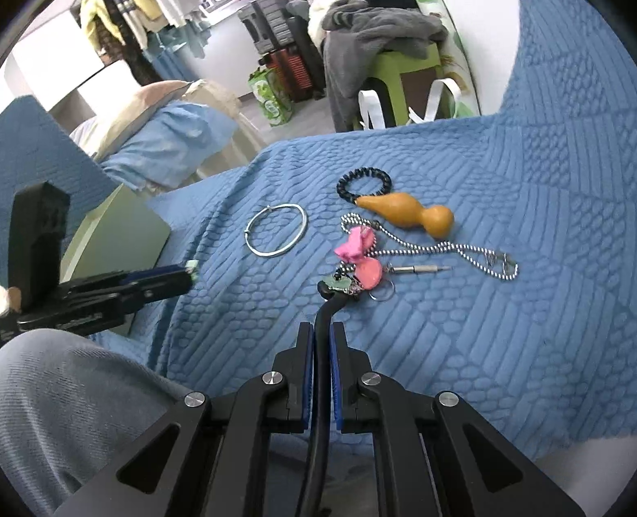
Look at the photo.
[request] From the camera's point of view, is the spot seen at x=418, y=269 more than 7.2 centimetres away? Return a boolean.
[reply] true
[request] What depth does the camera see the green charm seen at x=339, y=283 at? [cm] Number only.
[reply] 17.9
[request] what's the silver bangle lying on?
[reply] a blue quilted cover
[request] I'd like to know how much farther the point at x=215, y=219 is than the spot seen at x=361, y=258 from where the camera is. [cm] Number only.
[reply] 8.2
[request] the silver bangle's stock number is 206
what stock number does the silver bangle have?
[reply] the silver bangle's stock number is 206.
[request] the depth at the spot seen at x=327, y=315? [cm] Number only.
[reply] 12.5
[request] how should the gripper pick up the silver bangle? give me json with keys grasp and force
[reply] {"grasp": "pinch one side of the band", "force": "gentle, so it doesn't bend or get scratched"}
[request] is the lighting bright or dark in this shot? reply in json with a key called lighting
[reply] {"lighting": "bright"}
